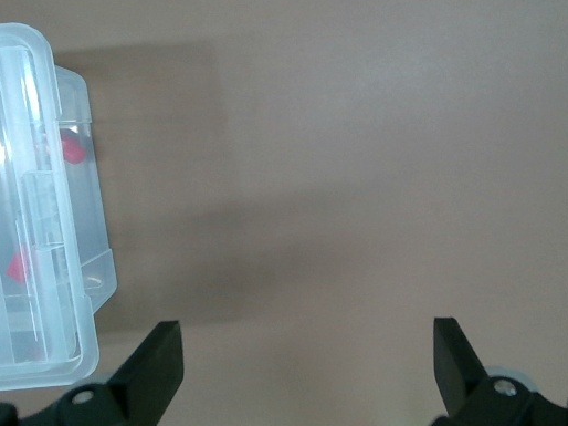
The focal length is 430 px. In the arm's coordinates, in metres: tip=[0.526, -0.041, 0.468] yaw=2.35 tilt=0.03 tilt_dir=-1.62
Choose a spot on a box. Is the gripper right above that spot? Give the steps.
Box: pixel (48, 269)
Going straight down, the gripper lands at: (333, 182)
Error right in the image ~ -0.319 m
Error up in the image ~ -0.076 m
Image right, in the arm's axes = (cos(yaw), sin(yaw)) = (cos(2.35), sin(2.35)) = (-0.703, 0.711)
Image up, in the arm's axes = (-sin(yaw), cos(yaw)) = (-0.711, -0.703)
Move = error right * image right + error up * image up = -0.319 * (-0.703, 0.711) + (-0.076) * (-0.711, -0.703) = (0.278, -0.173) m
New position = tip + move = (0.526, -0.041) + (0.278, -0.173) = (0.804, -0.214) m
Distance to move = sqrt(0.278**2 + (-0.173)**2) = 0.327 m
Lined up (within 0.02 m)? 0.327 >= 0.02, so no
